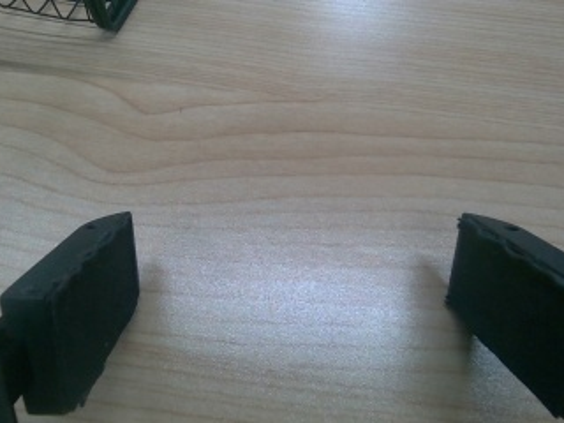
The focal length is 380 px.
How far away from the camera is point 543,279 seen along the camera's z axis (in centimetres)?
6.6

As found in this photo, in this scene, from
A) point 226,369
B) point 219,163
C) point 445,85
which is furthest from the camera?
point 445,85

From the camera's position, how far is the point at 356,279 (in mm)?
107

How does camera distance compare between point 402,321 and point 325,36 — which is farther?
point 325,36

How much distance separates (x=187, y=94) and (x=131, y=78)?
0.023m

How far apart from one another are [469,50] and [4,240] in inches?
6.87

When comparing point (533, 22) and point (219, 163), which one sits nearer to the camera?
point (219, 163)

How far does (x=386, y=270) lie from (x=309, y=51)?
0.089m

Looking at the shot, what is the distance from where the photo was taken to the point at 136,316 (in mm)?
99

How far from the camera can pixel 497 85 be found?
143 millimetres

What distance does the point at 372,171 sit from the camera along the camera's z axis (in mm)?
124

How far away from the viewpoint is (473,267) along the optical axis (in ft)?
0.270

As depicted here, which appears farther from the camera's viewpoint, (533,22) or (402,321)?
(533,22)

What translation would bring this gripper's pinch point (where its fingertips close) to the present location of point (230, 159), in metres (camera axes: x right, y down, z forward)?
(-0.019, -0.023, 0.011)

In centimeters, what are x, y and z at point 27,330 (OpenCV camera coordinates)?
(-4.0, 1.9, 5.8)

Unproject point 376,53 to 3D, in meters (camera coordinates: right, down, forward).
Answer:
(0.036, -0.061, 0.149)

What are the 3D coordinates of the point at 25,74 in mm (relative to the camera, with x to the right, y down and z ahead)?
(-96, -51, 137)

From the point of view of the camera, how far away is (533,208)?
0.394 ft

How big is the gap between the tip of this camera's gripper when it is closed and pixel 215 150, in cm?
3.7

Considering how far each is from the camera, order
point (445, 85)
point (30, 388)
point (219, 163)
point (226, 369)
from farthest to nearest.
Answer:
1. point (445, 85)
2. point (219, 163)
3. point (226, 369)
4. point (30, 388)

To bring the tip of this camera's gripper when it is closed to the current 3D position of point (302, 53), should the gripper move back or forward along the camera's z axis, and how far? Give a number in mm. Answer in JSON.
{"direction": "forward", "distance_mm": 34}

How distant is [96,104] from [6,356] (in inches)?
3.90

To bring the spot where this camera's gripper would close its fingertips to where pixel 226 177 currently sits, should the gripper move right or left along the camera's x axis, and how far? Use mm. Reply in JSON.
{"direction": "left", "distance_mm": 20}

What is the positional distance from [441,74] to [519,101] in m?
0.028

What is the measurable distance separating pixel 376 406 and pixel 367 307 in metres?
0.024

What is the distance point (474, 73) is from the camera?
146 millimetres

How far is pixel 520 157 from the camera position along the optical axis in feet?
0.423
